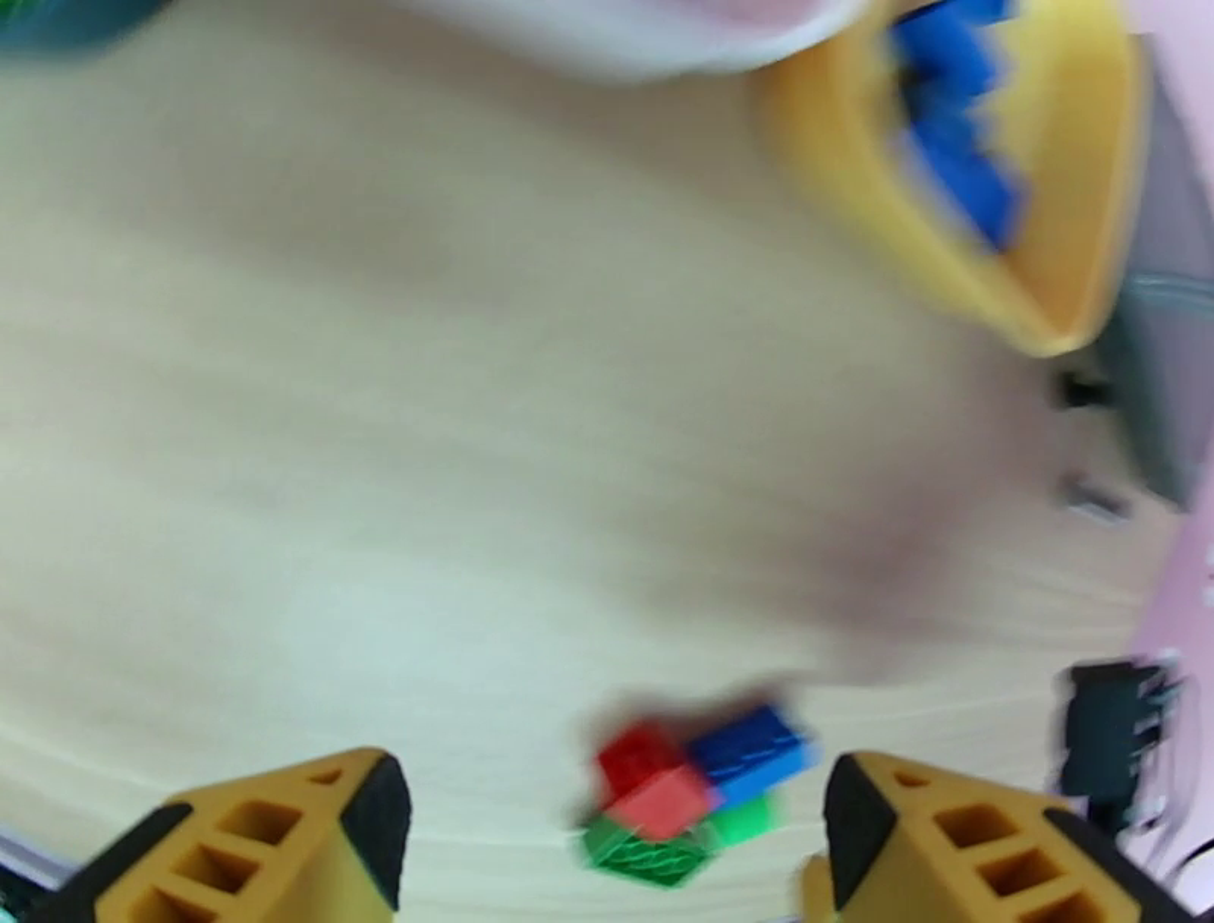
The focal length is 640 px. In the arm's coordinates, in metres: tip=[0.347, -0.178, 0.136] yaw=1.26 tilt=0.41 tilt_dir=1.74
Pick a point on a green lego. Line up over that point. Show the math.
Green lego: at (668, 863)
Spot straight below the gripper: (477, 517)
Gap right in the picture ≈ 0.069 m
Gap up in the picture ≈ -0.181 m
Picture right, in the arm's axes = (cos(yaw), sin(yaw)) = (cos(1.26), sin(1.26)) = (0.306, 0.952)
Picture up, in the arm's axes = (-sin(yaw), cos(yaw)) = (-0.952, 0.306)
Move = gap right × picture right + gap up × picture up = 0.069 × (0.306, 0.952) + (-0.181) × (-0.952, 0.306) = (0.193, 0.010) m
New position = tip + move = (0.347, -0.178) + (0.193, 0.010) = (0.540, -0.168) m
Length of the move = √(0.193² + 0.010²) = 0.193 m
Lined up before the move (within 0.02 m)? 0.193 ≥ 0.02, so no
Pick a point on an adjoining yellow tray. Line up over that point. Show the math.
Adjoining yellow tray: at (1069, 107)
Spot straight below the gripper: (477, 517)
Gap right in the picture ≈ 0.282 m
Gap up in the picture ≈ 0.191 m
Picture right, in the arm's axes = (cos(yaw), sin(yaw)) = (cos(1.26), sin(1.26)) = (0.306, 0.952)
Picture up, in the arm's axes = (-sin(yaw), cos(yaw)) = (-0.952, 0.306)
Move = gap right × picture right + gap up × picture up = 0.282 × (0.306, 0.952) + 0.191 × (-0.952, 0.306) = (-0.096, 0.327) m
New position = tip + move = (0.347, -0.178) + (-0.096, 0.327) = (0.251, 0.149) m
Length of the move = √((-0.096)² + 0.327²) = 0.341 m
Lined up before the move (within 0.02 m)? 0.341 ≥ 0.02, so no
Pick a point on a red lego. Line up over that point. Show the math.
Red lego: at (659, 796)
Spot straight below the gripper: (477, 517)
Gap right in the picture ≈ 0.056 m
Gap up in the picture ≈ -0.115 m
Picture right, in the arm's axes = (cos(yaw), sin(yaw)) = (cos(1.26), sin(1.26)) = (0.306, 0.952)
Picture up, in the arm's axes = (-sin(yaw), cos(yaw)) = (-0.952, 0.306)
Move = gap right × picture right + gap up × picture up = 0.056 × (0.306, 0.952) + (-0.115) × (-0.952, 0.306) = (0.127, 0.018) m
New position = tip + move = (0.347, -0.178) + (0.127, 0.018) = (0.474, -0.160) m
Length of the move = √(0.127² + 0.018²) = 0.128 m
Lined up before the move (within 0.02 m)? 0.128 ≥ 0.02, so no
